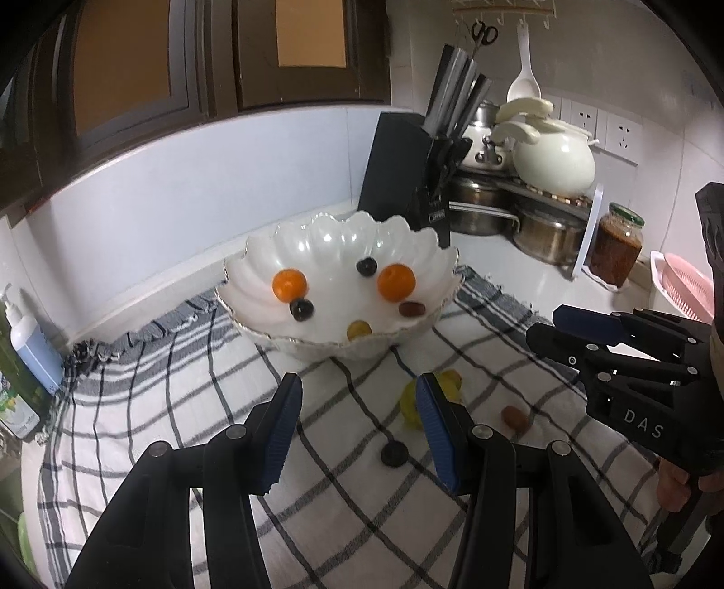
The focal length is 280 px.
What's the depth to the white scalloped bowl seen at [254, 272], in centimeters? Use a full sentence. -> Measured from the camera, the white scalloped bowl seen at [254, 272] is 35.6 centimeters away.
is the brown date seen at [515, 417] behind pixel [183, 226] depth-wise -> No.
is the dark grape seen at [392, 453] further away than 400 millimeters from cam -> No.
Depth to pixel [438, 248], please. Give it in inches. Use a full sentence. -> The distance between the lens and pixel [438, 248] is 13.5 inches.
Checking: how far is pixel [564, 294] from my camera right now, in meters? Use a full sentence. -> In this image, the depth of pixel [564, 294] is roughly 0.357 meters.
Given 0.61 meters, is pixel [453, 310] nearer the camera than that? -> Yes.
